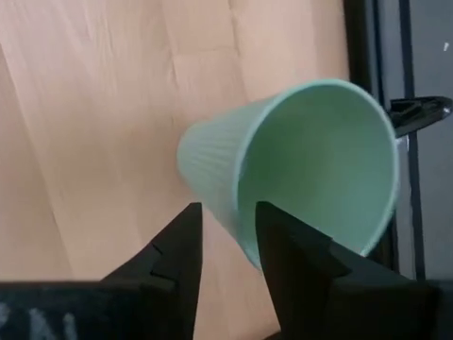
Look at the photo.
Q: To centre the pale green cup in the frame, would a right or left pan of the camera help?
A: right
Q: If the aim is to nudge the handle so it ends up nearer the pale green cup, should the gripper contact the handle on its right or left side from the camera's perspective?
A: right
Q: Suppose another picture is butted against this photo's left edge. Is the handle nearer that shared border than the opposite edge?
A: no
